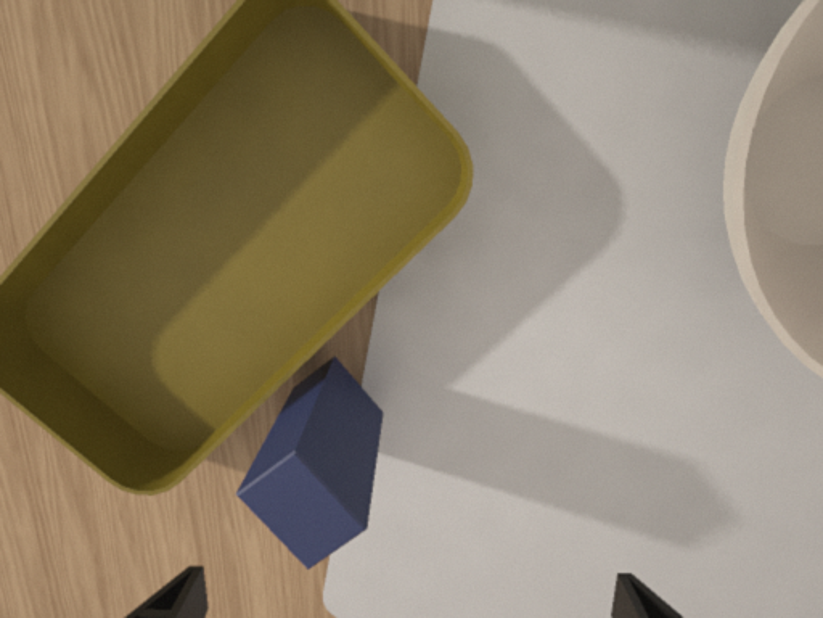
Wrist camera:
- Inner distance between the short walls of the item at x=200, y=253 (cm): 20.3 cm
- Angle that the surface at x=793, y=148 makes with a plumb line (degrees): 90°
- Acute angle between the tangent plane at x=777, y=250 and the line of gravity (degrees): 33°
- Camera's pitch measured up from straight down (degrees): 15°
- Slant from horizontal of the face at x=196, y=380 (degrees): 0°
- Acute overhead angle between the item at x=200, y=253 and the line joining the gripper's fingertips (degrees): 45°
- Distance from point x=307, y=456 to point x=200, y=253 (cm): 11.9 cm
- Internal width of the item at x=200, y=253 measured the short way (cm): 10.4 cm
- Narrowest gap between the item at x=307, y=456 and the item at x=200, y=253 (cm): 0.9 cm
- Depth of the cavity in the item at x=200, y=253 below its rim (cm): 3.6 cm
